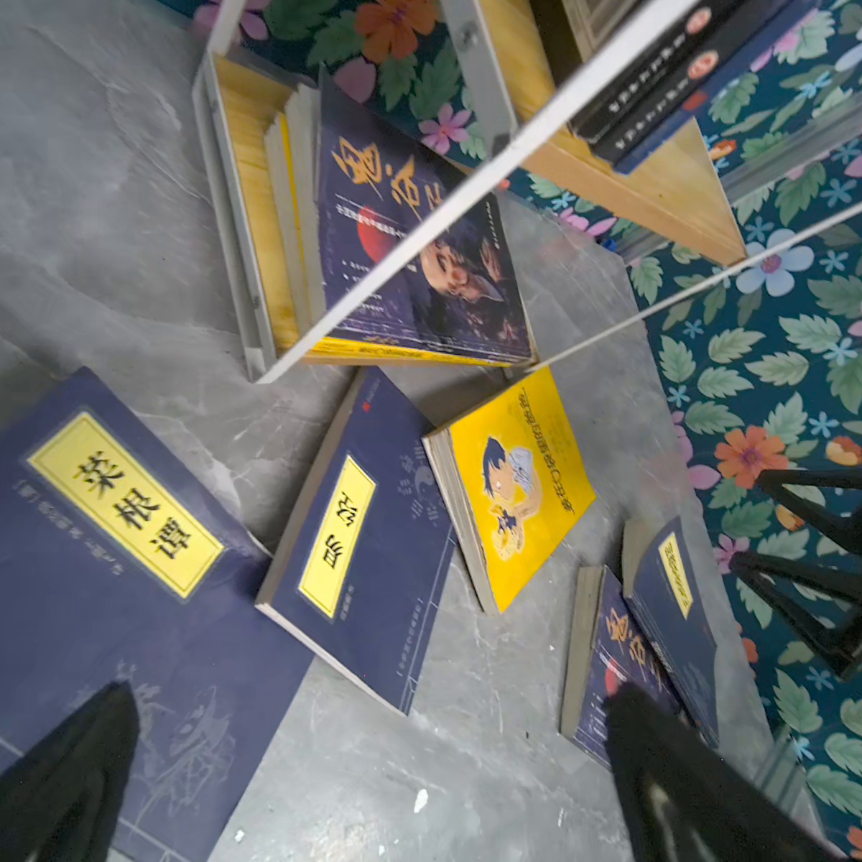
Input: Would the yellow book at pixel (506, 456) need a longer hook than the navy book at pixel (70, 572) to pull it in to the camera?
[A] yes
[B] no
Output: A
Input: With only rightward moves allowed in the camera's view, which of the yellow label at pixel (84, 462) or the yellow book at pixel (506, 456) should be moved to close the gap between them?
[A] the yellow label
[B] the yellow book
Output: A
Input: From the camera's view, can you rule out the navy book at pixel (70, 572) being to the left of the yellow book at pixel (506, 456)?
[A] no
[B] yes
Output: A
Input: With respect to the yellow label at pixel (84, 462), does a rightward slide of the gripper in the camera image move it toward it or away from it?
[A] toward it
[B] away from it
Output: B
